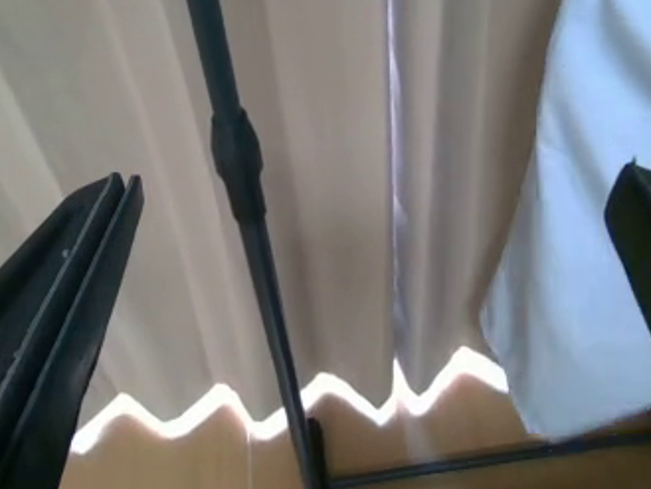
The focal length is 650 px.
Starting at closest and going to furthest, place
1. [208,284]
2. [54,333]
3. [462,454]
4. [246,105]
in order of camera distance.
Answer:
[54,333], [246,105], [208,284], [462,454]

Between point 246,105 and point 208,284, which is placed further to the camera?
point 208,284

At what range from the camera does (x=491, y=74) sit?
0.749 m

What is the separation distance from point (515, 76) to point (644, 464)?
0.744 meters

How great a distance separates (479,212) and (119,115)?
49.5 centimetres

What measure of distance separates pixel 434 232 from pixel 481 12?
1.037ft

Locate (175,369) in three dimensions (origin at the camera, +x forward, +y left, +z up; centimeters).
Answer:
(113.2, 25.7, -21.3)

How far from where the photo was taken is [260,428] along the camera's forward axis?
1.227 meters

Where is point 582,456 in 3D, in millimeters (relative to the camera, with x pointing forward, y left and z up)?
(1126, -442, -362)

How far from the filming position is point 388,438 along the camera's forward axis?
1.183 metres

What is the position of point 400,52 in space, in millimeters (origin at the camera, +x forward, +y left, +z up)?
(674, -79, 201)

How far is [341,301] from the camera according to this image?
1.045 m

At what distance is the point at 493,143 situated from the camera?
2.703 ft

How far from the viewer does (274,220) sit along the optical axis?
35.64 inches

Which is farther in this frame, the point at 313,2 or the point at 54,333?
the point at 313,2

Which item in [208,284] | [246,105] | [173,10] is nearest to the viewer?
[173,10]

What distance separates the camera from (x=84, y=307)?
5.51 inches

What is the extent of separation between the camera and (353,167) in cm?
81.5

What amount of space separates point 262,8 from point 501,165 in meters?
0.372

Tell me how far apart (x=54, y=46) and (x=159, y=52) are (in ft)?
0.347

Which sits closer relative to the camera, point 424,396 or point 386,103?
point 386,103

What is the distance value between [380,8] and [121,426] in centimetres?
96.2

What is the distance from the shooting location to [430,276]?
0.975 metres
